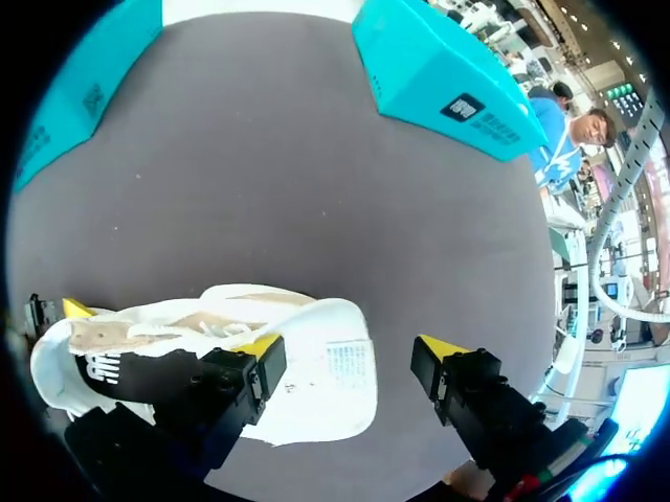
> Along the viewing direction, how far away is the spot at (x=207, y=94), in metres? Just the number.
0.162
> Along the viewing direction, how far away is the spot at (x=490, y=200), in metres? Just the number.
0.336
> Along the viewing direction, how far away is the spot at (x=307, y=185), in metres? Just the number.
0.203
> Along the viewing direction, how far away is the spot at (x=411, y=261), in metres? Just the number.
0.242
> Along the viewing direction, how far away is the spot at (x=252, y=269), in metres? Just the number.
0.176
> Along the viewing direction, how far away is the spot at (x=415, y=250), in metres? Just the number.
0.245
